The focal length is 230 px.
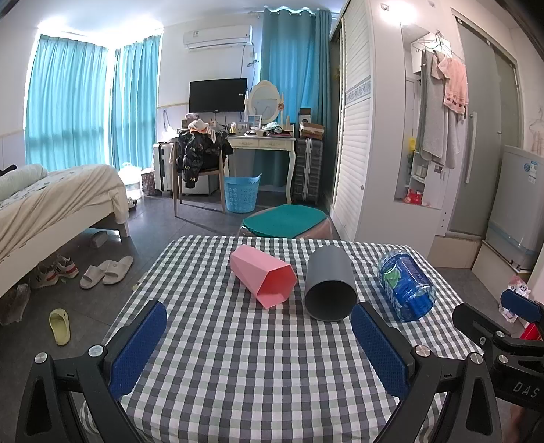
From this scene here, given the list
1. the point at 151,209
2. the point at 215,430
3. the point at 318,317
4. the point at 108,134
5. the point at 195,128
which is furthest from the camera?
the point at 108,134

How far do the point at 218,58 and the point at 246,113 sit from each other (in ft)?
2.901

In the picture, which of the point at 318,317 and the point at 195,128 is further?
the point at 195,128

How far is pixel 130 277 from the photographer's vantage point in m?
1.076

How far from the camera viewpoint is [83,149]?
2264 millimetres

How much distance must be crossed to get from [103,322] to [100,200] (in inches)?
32.82

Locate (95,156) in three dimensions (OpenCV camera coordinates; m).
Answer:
(-2.610, -1.045, 2.518)

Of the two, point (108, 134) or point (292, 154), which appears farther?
point (108, 134)

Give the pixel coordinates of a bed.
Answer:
(39, 208)

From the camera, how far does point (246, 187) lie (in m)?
2.039

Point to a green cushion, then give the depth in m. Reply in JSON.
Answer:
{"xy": [285, 222], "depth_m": 0.715}

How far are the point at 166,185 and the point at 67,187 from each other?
5.477ft

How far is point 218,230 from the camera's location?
174.4 centimetres

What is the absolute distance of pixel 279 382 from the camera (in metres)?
0.191

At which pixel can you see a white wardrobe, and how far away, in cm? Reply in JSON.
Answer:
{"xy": [362, 134], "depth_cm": 127.6}

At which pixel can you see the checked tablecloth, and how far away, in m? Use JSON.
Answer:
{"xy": [252, 373], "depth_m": 0.198}

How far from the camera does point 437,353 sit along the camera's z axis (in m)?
0.207

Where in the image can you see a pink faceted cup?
(263, 280)

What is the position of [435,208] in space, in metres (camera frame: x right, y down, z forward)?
(1.056, -0.103, 1.182)

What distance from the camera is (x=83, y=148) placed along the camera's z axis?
2.249 metres

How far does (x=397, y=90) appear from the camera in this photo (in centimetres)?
96.2

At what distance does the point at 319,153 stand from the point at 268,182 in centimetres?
79.5

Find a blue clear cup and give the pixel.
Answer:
[406,287]
